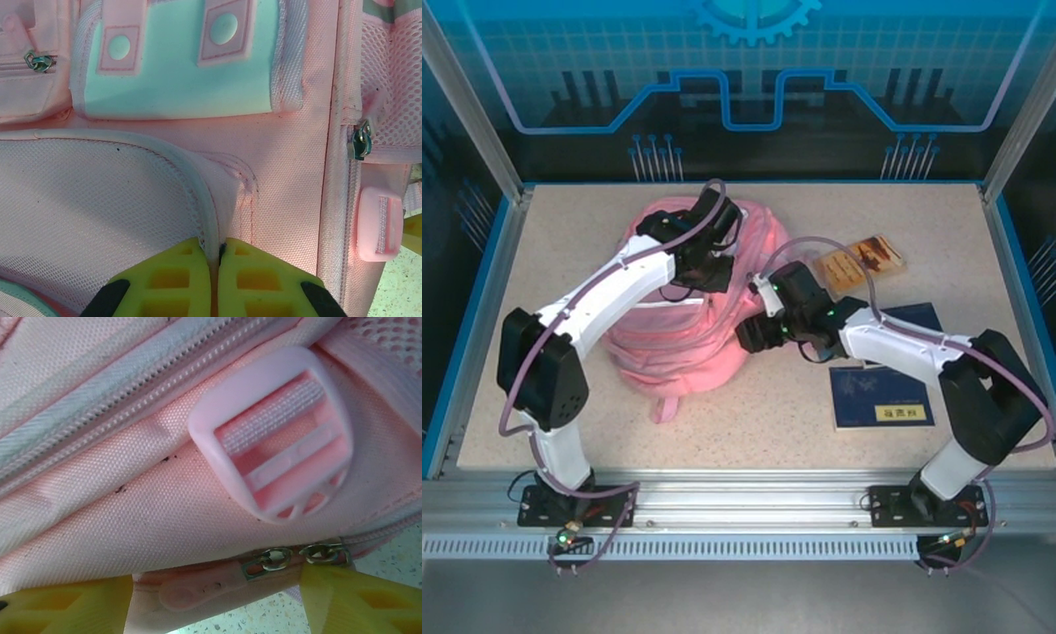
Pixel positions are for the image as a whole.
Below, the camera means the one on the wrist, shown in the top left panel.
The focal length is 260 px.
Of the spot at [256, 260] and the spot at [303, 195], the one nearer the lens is the spot at [256, 260].
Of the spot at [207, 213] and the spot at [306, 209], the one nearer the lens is the spot at [207, 213].
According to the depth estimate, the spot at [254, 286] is 70 millimetres from the camera.
